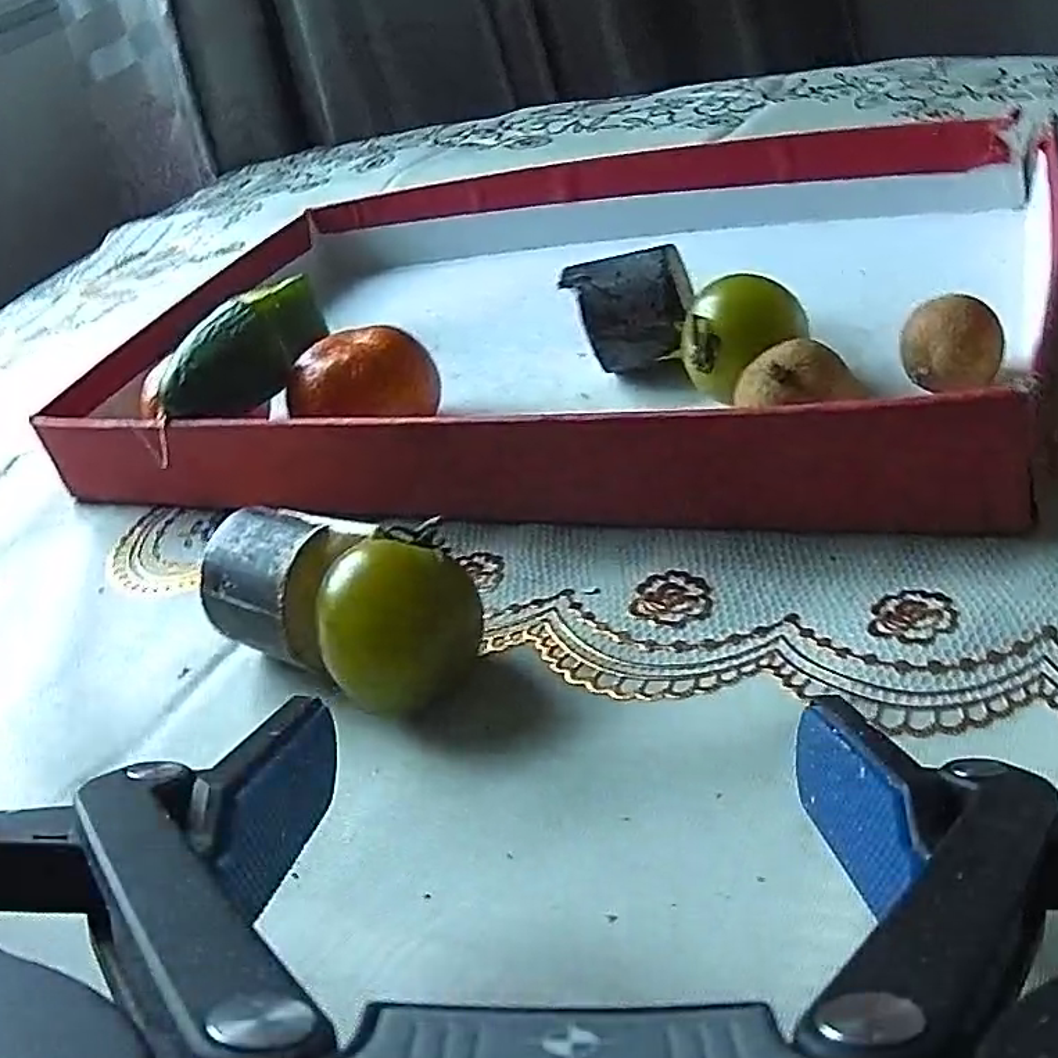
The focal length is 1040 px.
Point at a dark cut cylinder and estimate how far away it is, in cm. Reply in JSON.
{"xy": [253, 580], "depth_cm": 21.4}
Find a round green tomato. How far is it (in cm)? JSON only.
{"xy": [398, 624], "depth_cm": 19.8}
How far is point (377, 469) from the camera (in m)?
0.26
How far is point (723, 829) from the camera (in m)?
0.16
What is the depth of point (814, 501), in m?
0.22
